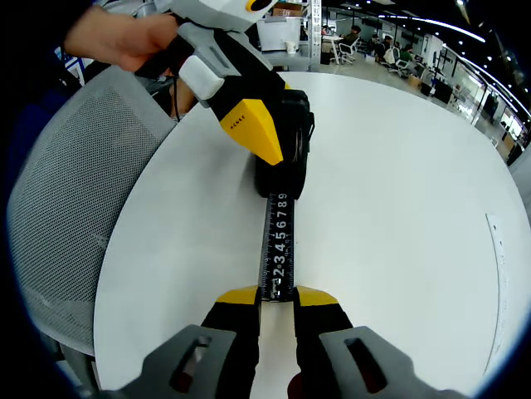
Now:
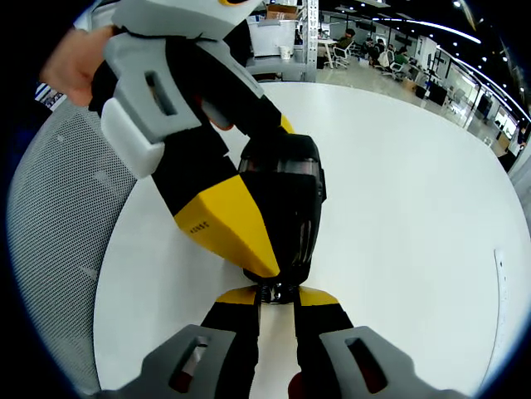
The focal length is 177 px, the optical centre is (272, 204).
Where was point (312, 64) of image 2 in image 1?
[316, 58]
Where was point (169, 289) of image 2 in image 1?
[192, 215]
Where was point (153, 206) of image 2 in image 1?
[180, 159]
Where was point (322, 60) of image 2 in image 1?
[328, 56]
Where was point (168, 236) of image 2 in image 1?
[194, 177]
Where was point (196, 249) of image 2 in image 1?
[219, 183]
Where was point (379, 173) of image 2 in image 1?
[368, 136]
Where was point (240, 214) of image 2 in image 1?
[265, 115]
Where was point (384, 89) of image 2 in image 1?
[389, 83]
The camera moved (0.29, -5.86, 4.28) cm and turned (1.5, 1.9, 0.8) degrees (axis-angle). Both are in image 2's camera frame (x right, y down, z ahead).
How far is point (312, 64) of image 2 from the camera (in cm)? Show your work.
Same point in image 1: (316, 58)
Lens distortion: too large to triangulate
Estimated depth ≈ 64.5 cm
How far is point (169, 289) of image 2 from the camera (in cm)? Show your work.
Same point in image 1: (192, 215)
Lens distortion: too large to triangulate
Estimated depth ≈ 12.4 cm
